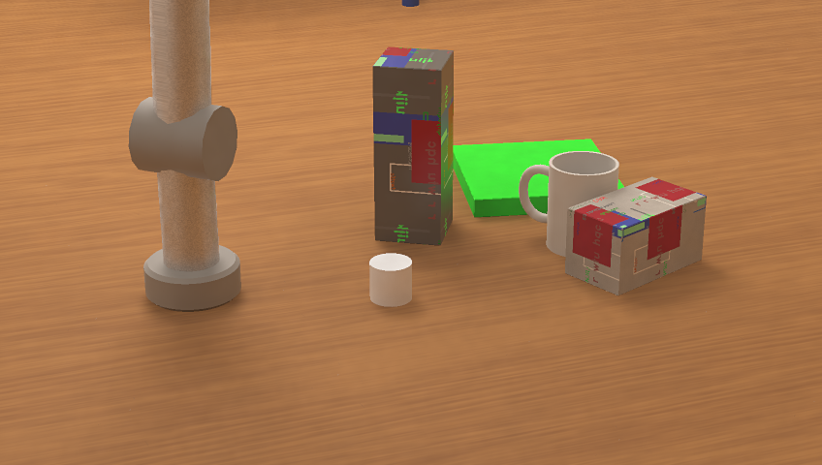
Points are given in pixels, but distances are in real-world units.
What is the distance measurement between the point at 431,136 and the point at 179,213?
27.7 cm

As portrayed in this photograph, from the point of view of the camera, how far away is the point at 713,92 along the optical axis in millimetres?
2077

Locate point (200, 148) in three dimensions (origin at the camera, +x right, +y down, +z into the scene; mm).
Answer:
(-191, -76, 1401)

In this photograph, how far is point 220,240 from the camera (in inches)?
63.93

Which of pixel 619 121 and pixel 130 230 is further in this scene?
pixel 619 121

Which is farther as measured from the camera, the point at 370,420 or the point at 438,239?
the point at 438,239

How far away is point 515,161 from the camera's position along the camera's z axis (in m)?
1.78

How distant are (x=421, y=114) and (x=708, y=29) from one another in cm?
93.9

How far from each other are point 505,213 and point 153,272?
41.2 cm

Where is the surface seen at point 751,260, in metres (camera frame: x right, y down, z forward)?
(0.347, 0.028, 1.573)

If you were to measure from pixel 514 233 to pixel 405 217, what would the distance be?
0.397 feet

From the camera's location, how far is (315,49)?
2268 millimetres

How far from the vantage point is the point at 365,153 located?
186.5cm

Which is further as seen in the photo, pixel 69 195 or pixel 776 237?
pixel 69 195

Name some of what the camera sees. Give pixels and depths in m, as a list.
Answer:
- box [634, 234]: 1.484 m

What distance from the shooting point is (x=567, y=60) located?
2214 millimetres

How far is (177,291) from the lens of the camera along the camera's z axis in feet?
4.78

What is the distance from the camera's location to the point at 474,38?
91.39 inches
